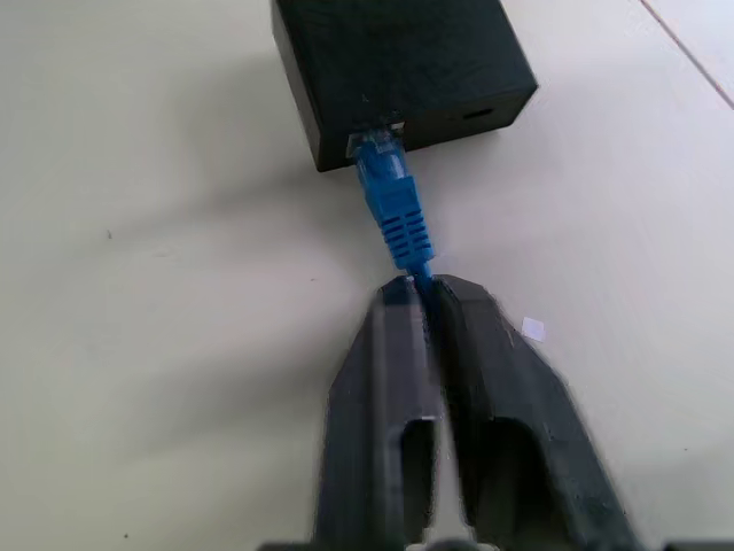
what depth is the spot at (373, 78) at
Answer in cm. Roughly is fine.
10 cm.
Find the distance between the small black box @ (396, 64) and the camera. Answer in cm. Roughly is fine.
10 cm.
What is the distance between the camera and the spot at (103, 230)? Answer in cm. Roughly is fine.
11 cm.
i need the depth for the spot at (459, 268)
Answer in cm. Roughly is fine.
11 cm.
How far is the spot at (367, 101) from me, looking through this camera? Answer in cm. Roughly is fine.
10 cm.
